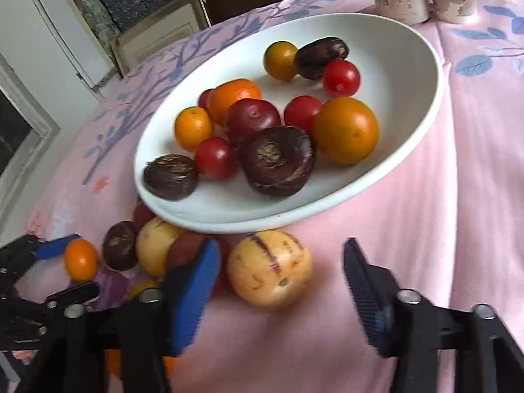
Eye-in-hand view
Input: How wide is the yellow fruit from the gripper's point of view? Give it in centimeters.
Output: 3.9 cm
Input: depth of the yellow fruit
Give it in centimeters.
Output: 10.7 cm
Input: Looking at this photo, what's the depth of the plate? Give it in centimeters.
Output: 12.1 cm
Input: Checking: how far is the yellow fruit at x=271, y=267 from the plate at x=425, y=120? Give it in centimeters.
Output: 10.1 cm
